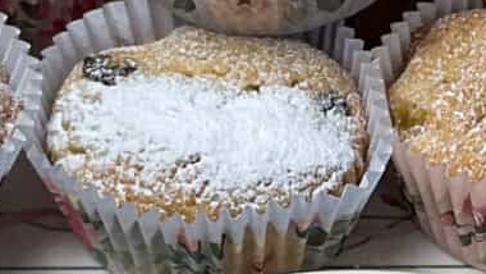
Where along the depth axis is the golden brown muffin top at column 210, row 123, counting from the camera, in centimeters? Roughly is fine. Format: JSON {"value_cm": 49}
